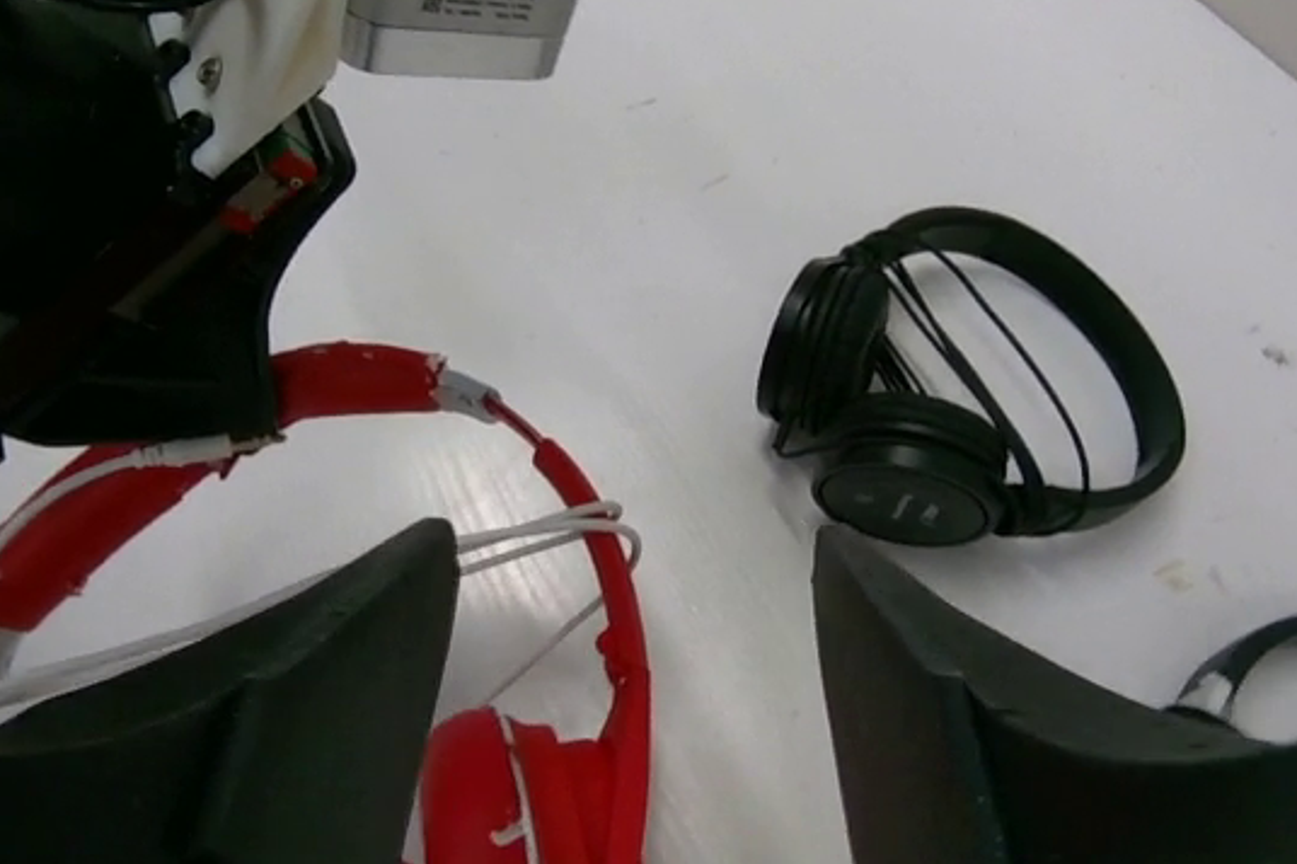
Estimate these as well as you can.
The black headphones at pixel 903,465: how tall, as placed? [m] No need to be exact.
roughly 0.07 m
